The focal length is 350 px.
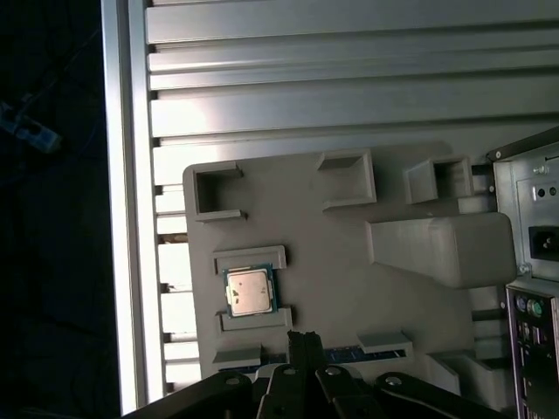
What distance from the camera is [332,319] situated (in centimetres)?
27.2

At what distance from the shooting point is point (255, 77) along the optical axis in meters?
0.287

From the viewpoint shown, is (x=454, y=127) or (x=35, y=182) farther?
(x=35, y=182)

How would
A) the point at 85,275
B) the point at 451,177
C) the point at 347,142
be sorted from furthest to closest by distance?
1. the point at 85,275
2. the point at 347,142
3. the point at 451,177

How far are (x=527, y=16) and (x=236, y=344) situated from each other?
14.39 inches

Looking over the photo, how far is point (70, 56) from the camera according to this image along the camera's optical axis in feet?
3.682

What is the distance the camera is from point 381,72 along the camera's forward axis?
288mm

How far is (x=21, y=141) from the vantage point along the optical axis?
1.098 m

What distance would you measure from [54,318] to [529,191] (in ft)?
4.139

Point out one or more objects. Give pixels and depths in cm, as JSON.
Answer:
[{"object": "ribbed metal desk", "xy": [305, 95], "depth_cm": 28.6}, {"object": "gray holder", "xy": [323, 262], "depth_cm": 27.3}, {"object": "cpu", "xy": [250, 291], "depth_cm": 25.9}]

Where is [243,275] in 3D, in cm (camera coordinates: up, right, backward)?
(-4.6, -2.7, -25.9)

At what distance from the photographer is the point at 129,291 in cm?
27.8

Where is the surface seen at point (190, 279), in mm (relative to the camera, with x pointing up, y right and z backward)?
(-53, -71, -278)

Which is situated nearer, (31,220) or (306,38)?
(306,38)

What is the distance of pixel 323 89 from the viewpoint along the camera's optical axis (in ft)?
0.941

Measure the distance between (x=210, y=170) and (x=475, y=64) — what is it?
23.9cm

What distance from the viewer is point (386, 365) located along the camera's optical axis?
10.40 inches

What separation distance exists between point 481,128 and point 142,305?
1.036 feet
